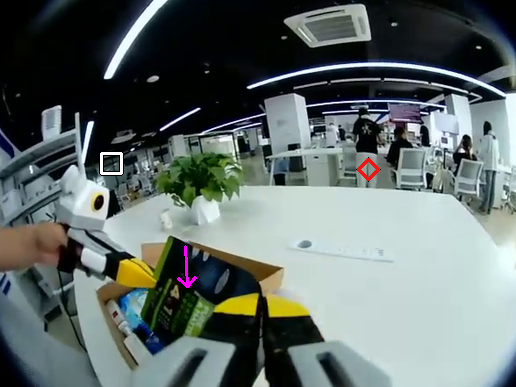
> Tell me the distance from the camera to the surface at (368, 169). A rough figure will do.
2.3m
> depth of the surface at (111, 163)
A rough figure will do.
5.0m
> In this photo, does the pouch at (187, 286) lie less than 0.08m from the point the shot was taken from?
no
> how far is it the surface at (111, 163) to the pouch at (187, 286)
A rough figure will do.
7.1m
